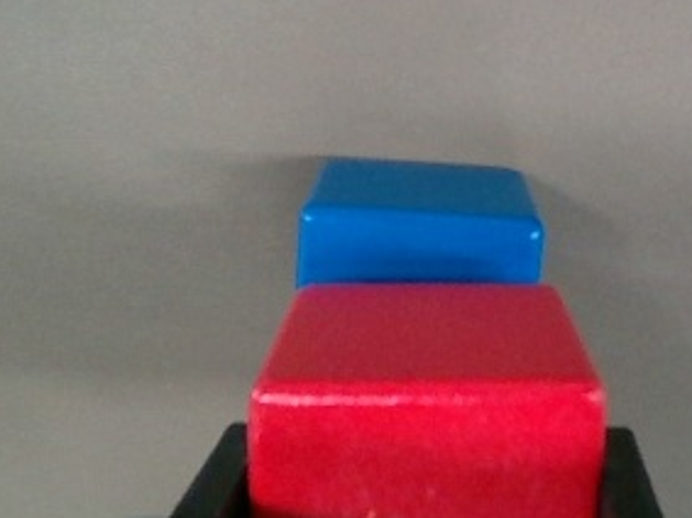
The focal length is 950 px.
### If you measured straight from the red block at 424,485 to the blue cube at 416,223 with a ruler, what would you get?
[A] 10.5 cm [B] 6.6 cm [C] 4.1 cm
B

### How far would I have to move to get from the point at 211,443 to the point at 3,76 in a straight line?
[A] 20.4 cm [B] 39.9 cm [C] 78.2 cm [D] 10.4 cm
D

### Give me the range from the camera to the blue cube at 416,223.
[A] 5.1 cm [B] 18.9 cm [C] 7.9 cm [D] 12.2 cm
B

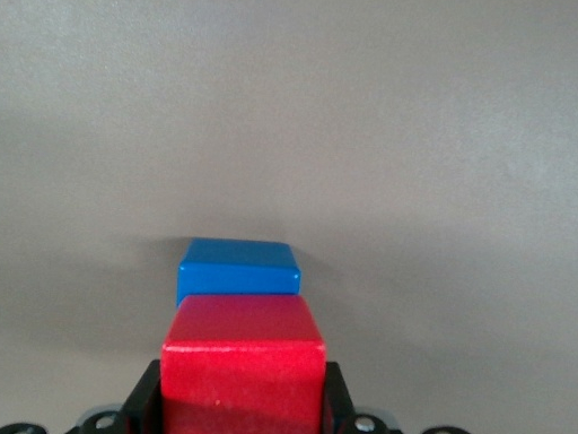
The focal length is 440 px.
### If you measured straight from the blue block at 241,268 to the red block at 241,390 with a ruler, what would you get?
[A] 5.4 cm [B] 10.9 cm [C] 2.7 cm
A

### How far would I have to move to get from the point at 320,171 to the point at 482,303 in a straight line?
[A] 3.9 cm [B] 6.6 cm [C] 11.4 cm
C

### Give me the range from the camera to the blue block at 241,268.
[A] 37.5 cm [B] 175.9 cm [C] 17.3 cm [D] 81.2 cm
C

